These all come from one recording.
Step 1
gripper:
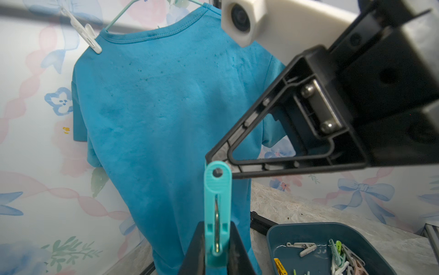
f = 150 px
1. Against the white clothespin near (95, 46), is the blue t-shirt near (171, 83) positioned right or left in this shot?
Right.
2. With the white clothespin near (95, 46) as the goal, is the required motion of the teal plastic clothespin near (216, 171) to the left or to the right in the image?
Left.
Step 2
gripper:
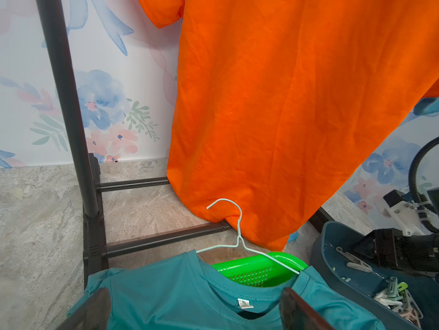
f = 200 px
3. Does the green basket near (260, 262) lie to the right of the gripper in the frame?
Yes.
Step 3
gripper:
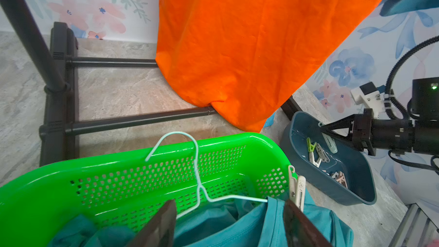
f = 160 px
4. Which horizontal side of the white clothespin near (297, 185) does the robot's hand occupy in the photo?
Left.
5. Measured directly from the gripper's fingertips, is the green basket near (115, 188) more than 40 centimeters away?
No.
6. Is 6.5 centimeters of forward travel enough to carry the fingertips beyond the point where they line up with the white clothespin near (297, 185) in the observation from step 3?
No.
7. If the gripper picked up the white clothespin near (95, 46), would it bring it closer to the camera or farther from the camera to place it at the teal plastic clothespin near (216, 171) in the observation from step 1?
Closer.
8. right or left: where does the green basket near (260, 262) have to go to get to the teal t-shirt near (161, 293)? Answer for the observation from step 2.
Left.
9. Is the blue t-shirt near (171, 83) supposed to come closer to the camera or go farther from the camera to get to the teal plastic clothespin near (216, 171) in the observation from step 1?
Closer.
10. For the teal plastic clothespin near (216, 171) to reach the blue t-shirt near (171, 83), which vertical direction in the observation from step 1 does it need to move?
Up.
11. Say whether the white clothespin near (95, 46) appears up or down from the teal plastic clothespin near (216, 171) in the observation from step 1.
Up.
